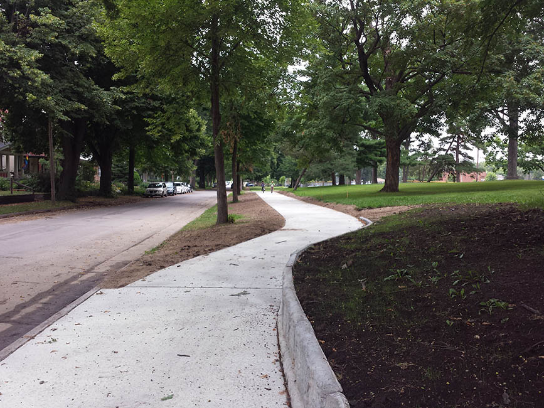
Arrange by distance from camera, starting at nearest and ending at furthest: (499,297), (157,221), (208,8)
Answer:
(499,297), (208,8), (157,221)

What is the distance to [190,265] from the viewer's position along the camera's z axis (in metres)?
7.23

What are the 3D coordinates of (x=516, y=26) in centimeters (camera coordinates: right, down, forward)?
(507, -370, 797)

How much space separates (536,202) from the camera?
8.37 metres

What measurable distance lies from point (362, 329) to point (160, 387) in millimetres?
1742

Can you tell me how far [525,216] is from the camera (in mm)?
6398

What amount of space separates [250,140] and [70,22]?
10706 mm

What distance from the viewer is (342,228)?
11205 millimetres

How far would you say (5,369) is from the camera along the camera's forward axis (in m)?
3.34

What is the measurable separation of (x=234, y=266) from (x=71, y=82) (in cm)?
1707

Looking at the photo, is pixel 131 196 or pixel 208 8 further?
pixel 131 196

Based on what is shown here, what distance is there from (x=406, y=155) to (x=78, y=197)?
1541 inches

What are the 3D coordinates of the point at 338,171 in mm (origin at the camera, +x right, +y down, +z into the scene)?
(8282, -4101, 47725)

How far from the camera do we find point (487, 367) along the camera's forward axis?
8.17 feet

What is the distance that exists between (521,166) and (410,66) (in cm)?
3487

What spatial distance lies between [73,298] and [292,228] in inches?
287

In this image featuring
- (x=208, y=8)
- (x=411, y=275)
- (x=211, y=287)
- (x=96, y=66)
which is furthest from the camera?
(x=96, y=66)

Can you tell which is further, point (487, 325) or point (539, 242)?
point (539, 242)

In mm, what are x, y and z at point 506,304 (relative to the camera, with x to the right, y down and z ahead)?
(1942, 830, 3181)

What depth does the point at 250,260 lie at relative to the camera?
7511mm

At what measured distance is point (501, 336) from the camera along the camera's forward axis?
2798 millimetres

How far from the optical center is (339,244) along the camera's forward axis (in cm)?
762

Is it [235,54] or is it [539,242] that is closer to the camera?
[539,242]
